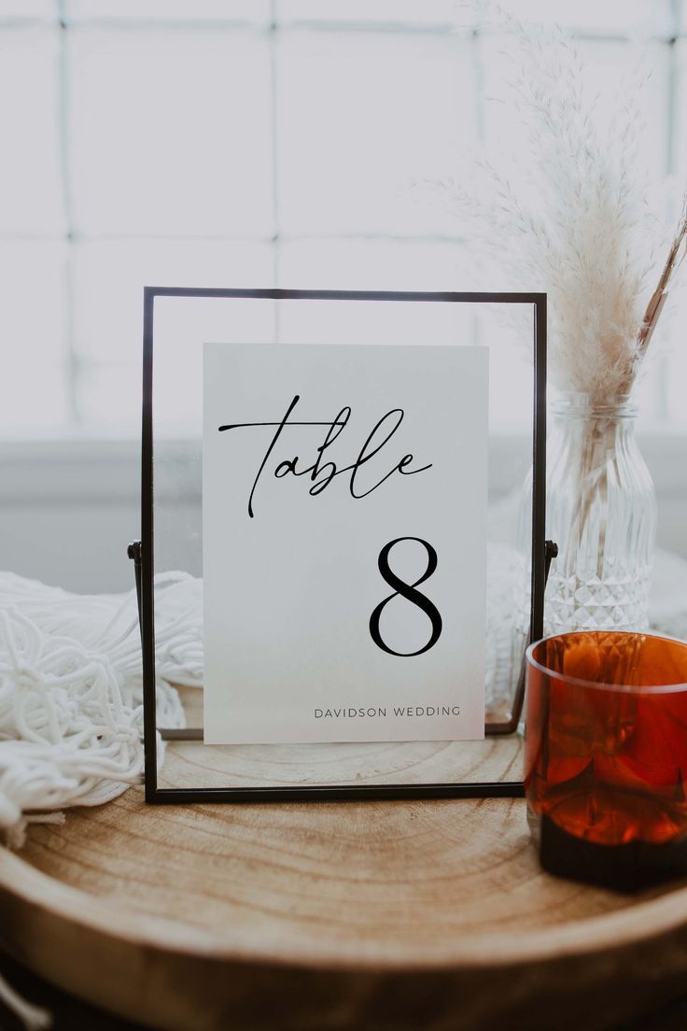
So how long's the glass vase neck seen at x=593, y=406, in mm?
44 mm
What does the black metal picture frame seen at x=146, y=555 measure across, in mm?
189 mm
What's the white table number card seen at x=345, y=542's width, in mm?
128 mm
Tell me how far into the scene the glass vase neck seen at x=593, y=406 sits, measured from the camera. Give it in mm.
483 mm
